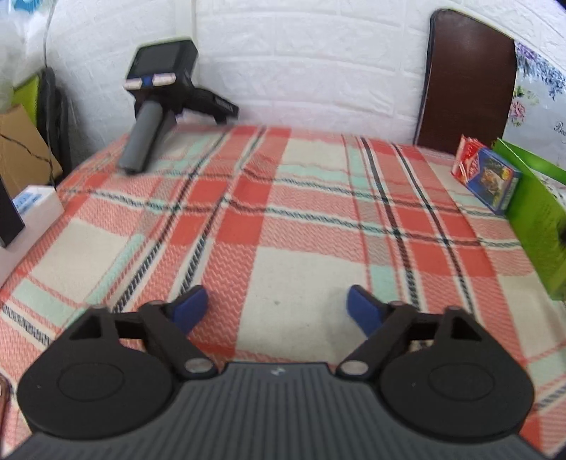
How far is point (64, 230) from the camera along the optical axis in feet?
0.639

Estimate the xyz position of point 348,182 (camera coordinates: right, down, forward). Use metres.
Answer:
(0.072, -0.051, 0.260)

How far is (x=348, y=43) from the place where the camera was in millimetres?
314

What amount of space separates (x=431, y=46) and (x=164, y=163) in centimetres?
42.2

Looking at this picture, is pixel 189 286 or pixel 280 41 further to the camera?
pixel 280 41

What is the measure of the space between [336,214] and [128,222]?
7.21 inches

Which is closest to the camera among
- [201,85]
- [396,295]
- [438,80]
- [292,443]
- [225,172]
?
[292,443]

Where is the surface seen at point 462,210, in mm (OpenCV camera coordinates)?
(198, -23, 231)

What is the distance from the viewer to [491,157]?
22.3 cm

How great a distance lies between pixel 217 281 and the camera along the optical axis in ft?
0.531

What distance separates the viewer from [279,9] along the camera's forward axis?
0.962ft

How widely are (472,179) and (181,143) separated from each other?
38.9 cm

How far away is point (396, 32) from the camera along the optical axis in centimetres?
28.5

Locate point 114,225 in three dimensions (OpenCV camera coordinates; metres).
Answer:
(-0.148, -0.005, 0.205)

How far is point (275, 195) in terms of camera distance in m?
0.236

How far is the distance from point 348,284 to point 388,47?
1.204ft

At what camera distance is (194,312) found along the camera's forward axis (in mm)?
121

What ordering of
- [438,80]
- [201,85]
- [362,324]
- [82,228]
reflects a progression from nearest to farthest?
[362,324] → [82,228] → [438,80] → [201,85]

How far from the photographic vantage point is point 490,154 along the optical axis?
0.224 meters

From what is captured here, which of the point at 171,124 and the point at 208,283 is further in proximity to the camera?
the point at 171,124

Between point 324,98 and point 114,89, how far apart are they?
0.403 metres

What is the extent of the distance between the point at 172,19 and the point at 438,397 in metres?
0.521

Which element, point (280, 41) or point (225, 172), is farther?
point (280, 41)
